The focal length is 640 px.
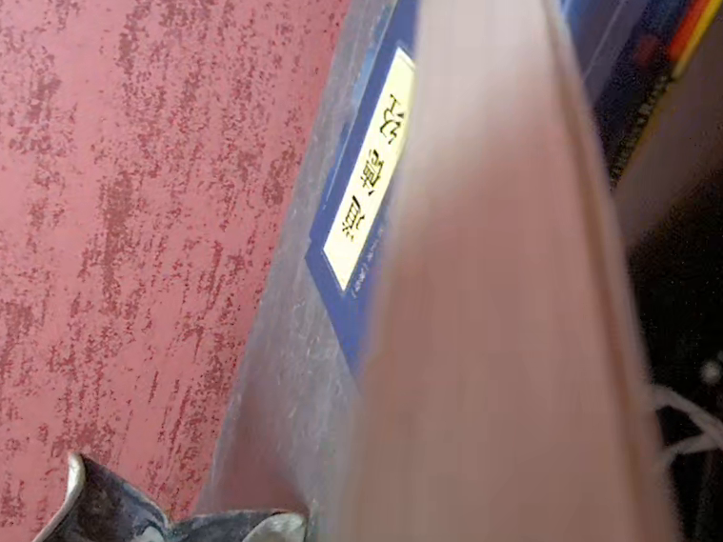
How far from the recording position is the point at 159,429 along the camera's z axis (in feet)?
2.196

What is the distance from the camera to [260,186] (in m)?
0.562

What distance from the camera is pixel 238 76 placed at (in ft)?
1.684

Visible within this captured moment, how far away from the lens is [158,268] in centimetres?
57.9

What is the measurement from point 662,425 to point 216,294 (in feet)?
1.734

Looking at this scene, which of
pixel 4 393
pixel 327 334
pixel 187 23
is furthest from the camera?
pixel 4 393

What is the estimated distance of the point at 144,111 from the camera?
511 millimetres

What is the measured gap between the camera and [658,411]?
0.111m

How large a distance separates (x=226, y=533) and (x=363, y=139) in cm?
24.0

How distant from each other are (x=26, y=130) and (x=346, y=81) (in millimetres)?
233

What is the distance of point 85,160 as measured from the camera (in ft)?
1.706

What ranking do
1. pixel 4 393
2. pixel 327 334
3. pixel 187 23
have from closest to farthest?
pixel 327 334, pixel 187 23, pixel 4 393

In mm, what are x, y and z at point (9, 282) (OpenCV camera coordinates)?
(-275, 10, 554)

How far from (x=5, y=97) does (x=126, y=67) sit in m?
0.081

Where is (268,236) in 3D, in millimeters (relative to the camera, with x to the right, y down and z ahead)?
(-78, -27, 591)

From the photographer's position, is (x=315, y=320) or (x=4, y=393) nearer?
(x=315, y=320)

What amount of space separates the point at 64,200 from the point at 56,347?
0.439 feet

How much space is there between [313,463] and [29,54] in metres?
0.322

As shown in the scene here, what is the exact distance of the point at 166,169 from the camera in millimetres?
538

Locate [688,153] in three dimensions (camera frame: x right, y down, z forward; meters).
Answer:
(0.061, -0.020, 0.113)

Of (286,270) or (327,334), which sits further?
(286,270)

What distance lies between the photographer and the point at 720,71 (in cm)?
10.9
